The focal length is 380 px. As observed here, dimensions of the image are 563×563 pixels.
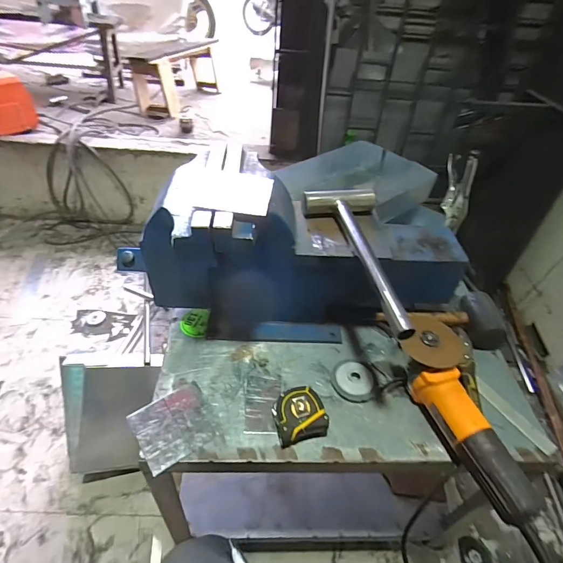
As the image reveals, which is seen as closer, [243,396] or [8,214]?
[243,396]

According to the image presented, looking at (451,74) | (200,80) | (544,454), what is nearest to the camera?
(544,454)

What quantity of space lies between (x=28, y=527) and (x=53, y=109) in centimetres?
187.2

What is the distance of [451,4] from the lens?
125.8 centimetres

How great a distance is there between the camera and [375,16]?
4.175ft

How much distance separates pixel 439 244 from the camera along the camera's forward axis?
0.645 metres

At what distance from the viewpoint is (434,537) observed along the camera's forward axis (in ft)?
2.712

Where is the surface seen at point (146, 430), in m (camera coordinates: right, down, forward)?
(-0.192, 0.211, 0.537)

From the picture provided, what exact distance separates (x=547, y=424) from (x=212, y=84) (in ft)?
8.118

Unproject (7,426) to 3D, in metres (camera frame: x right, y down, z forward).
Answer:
(-0.763, 0.405, 1.052)

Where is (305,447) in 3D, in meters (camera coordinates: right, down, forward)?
(0.034, 0.238, 0.540)

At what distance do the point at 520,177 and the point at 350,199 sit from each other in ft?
3.240

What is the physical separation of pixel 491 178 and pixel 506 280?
1.359 feet

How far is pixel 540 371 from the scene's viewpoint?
1249 millimetres

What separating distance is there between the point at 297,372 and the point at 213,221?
296 mm

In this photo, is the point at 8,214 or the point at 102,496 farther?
the point at 8,214

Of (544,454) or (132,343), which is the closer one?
(544,454)

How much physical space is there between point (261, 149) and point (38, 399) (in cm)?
119.3

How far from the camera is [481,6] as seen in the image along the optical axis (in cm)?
124.2

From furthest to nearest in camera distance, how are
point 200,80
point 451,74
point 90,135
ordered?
point 200,80 > point 90,135 > point 451,74

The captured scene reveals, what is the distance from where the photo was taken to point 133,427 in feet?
1.783

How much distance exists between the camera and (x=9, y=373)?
117.2cm

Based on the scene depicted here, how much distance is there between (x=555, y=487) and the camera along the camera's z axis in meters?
0.986
